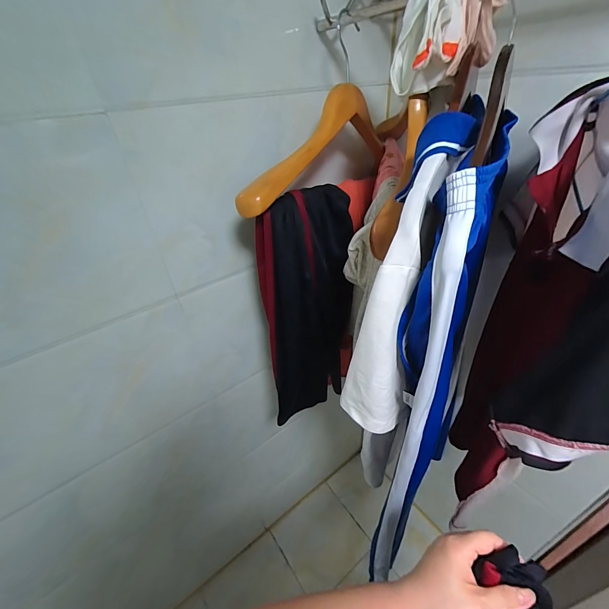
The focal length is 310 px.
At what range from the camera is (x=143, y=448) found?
2.170 feet

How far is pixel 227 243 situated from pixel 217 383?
1.116 ft

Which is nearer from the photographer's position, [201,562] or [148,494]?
[148,494]

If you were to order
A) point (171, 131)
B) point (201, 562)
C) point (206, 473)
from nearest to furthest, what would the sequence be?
point (171, 131) → point (206, 473) → point (201, 562)

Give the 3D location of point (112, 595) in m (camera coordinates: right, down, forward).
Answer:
(-0.495, 0.750, 0.790)

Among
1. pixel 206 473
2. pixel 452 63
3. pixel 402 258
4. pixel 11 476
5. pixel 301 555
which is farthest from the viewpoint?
pixel 301 555

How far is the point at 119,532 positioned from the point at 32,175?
0.790 m

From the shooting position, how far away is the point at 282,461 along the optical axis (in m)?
1.060

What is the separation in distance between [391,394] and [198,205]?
0.436 metres

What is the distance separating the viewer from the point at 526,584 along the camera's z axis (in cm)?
29.1

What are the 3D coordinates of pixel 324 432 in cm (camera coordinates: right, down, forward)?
(7.2, 47.3, 113.6)

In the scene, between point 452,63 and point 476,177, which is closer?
point 476,177

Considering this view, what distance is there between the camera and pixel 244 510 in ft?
3.464

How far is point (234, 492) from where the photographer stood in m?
0.960

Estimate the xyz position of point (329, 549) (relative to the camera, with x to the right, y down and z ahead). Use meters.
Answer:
(0.095, 0.943, 1.182)

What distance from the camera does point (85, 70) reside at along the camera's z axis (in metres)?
0.364

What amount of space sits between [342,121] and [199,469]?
86.8 centimetres

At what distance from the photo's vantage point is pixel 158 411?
2.099ft

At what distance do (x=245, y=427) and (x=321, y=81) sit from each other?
2.742 ft

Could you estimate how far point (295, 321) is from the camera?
0.569 metres

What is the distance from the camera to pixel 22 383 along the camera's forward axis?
0.474 m

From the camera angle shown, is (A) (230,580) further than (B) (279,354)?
Yes

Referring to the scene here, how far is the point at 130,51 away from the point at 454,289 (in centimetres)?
48.4
